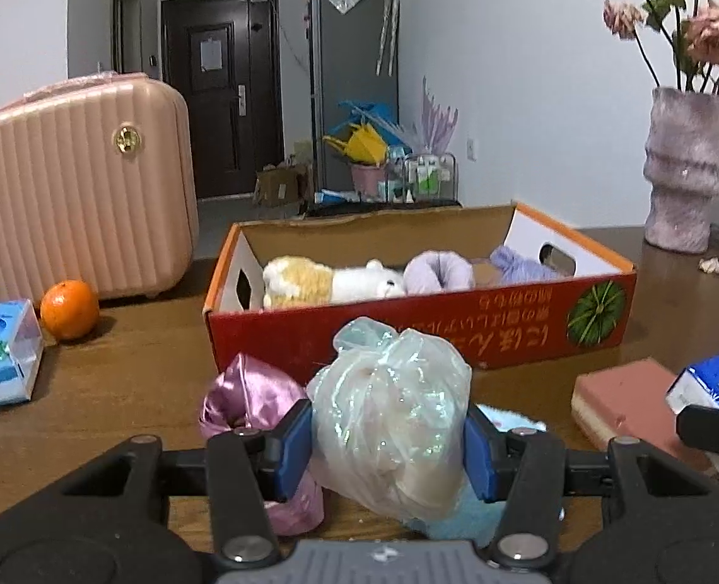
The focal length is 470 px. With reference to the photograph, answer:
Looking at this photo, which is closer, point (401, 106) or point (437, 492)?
point (437, 492)

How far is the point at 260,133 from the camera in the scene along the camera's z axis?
14.691ft

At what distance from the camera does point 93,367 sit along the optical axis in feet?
1.184

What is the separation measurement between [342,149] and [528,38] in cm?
156.2

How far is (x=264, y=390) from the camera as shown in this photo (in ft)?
0.780

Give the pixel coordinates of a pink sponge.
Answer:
(624, 393)

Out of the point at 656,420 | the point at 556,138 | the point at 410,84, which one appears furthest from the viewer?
the point at 410,84

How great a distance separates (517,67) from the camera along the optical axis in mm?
1400

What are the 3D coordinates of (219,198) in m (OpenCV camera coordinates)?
(-1.448, -0.959, 4.644)

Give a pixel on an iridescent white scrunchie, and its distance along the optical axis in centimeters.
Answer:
(390, 415), 12.3 centimeters

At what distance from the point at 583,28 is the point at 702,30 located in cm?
81.1

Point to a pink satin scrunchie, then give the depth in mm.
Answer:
(245, 400), 238 mm

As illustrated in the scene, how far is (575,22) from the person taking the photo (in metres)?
1.031

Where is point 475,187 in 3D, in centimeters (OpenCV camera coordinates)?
(47.7, -43.5, 188.5)

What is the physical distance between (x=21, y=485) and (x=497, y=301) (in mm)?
347

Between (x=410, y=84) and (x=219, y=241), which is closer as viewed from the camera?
(x=410, y=84)

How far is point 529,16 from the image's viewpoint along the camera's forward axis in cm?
124.7

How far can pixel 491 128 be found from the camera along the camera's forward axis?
166.4 centimetres

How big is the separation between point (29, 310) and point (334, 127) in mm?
2699

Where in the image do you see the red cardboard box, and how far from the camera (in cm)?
(411, 308), 30.4 cm

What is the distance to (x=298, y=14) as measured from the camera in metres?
4.021

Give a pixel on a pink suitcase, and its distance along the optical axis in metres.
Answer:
(69, 188), 0.412 metres
